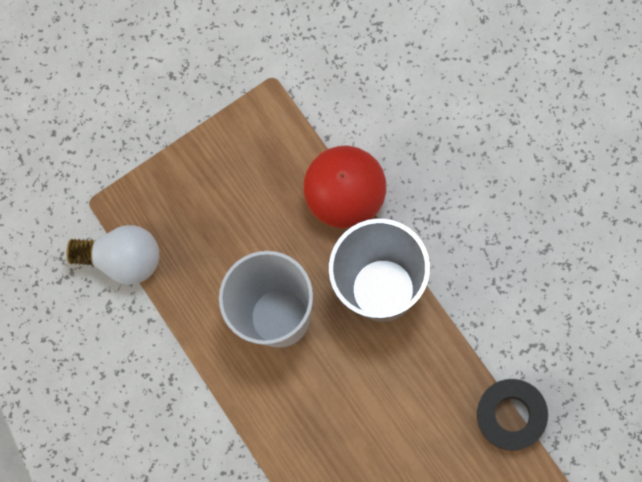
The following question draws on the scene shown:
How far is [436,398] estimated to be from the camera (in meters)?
1.163

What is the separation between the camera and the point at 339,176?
45.06 inches

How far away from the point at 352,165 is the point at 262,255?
0.127 metres

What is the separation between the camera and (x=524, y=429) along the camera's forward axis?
1.131 metres

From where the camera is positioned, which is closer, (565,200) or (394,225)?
(394,225)

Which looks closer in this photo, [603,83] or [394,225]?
[394,225]

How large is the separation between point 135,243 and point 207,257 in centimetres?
8.1

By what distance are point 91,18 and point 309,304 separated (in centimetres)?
42.0

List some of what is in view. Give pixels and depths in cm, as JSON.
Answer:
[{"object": "cup", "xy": [266, 299], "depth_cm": 119.5}]

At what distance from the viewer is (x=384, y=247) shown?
3.804ft

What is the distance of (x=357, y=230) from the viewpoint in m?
1.105

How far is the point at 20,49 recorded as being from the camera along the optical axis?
1285mm

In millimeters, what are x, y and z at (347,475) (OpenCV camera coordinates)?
(25, 220, 1154)

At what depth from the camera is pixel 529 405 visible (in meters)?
1.136

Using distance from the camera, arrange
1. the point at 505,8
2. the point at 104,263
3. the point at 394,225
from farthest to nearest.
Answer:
the point at 505,8 → the point at 104,263 → the point at 394,225

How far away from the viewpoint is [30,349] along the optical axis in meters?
1.210

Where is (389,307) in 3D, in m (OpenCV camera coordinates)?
(0.066, 0.064, 1.183)

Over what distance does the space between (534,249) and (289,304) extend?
0.244 m
